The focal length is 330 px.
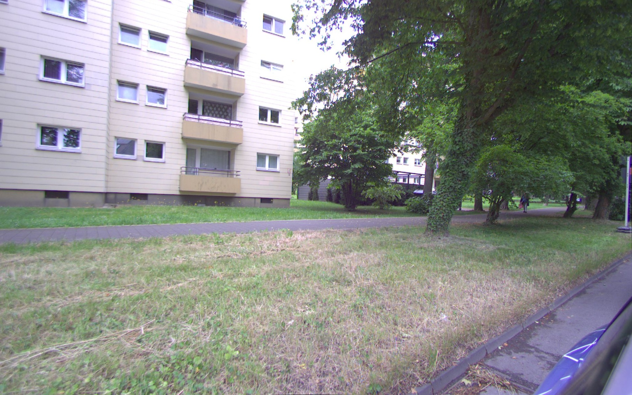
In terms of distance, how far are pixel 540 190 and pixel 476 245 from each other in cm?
446

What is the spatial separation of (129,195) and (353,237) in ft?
41.5

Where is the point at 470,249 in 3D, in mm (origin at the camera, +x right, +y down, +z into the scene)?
(3432, 1150, 7085)

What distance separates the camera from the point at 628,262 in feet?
25.8

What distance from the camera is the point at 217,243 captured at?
675 cm

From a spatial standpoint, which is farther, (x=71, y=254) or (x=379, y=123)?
(x=379, y=123)

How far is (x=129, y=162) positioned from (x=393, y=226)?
42.0 ft

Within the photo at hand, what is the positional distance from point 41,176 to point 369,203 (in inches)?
766

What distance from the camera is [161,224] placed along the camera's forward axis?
936cm

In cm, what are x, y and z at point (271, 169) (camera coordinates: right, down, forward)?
(-238, -137, 1946)

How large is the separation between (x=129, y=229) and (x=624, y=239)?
49.0 feet

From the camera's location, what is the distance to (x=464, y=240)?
8.12m

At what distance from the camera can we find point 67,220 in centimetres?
885

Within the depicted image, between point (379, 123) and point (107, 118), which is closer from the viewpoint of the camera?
point (379, 123)

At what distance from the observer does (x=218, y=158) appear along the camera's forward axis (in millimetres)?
19021

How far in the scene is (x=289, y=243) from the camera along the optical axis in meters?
6.78

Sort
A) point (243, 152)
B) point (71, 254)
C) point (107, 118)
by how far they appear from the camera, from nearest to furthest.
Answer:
point (71, 254) → point (107, 118) → point (243, 152)

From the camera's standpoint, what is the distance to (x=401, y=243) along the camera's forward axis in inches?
287

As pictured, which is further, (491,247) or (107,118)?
(107,118)

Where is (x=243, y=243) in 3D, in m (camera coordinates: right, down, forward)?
(-1.39, 0.97, 6.64)

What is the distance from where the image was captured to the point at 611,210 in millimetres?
20638

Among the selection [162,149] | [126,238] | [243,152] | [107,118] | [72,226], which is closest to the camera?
[126,238]

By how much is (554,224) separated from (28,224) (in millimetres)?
18871
